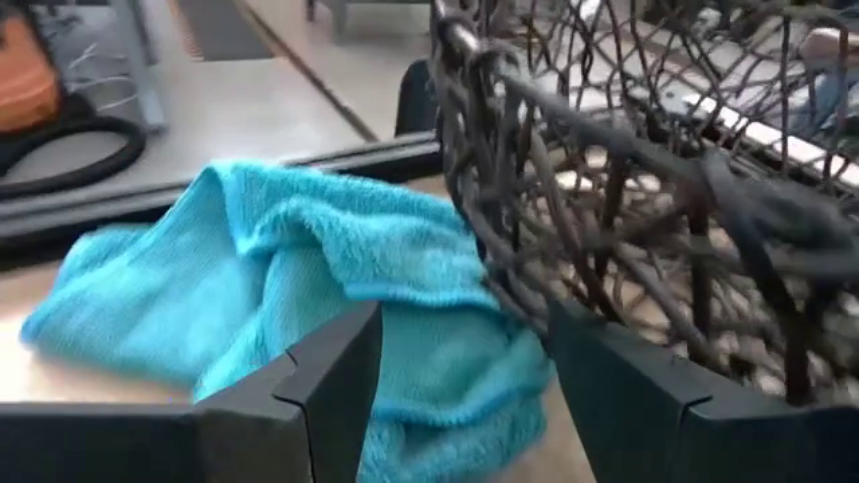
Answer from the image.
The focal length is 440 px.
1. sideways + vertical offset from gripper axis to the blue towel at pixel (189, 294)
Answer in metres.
0.109 left; 0.023 down
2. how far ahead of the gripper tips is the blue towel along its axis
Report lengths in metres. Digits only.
0.061
